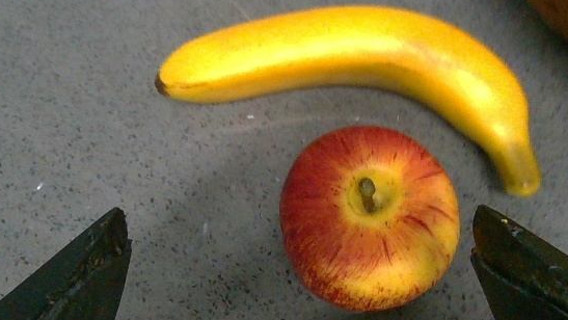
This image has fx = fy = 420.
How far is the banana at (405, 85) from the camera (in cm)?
20.1
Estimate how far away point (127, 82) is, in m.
0.250
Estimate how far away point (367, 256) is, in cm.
13.5
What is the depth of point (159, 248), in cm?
20.2
